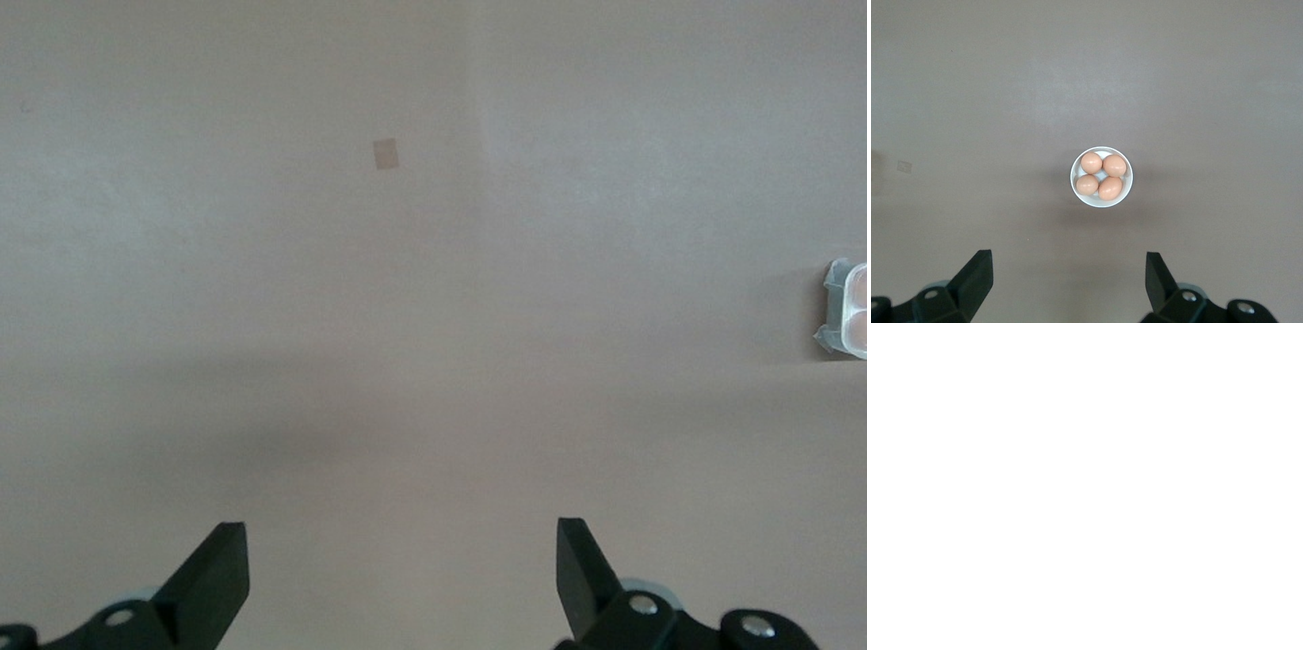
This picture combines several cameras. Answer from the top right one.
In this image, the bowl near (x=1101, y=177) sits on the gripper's right.
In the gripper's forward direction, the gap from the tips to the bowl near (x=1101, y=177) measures 14.4 inches.
